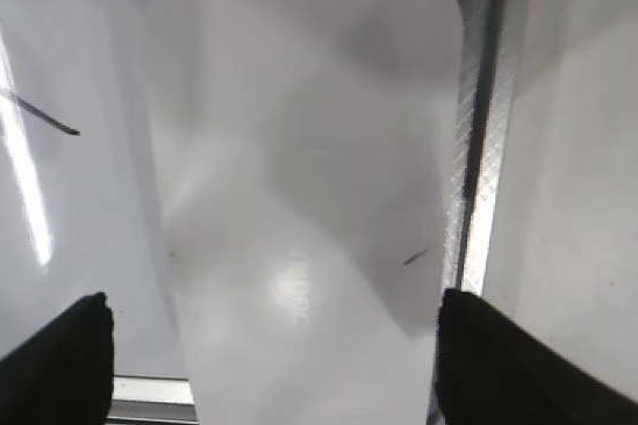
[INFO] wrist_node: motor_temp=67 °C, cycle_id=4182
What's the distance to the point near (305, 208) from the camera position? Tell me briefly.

121 millimeters from the camera.

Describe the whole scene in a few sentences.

A pale, smooth panel or sheet fills the middle of the view, with soft shadows and a bright glare spot on it. Metallic strips run along its right side and at the lower left, with more pale surfaces beyond. Two dark, blurry gripper fingers reach in from the lower corners.

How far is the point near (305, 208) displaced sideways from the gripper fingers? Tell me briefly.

7 millimeters right.

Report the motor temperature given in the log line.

67 °C

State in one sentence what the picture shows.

It is a close-up from a gripper camera of pale, glossy surfaces edged with metallic strips, with two dark gripper fingers at the lower corners.

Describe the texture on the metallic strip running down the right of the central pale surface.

It has a fine pattern of slanted, crosshatch-like lines.

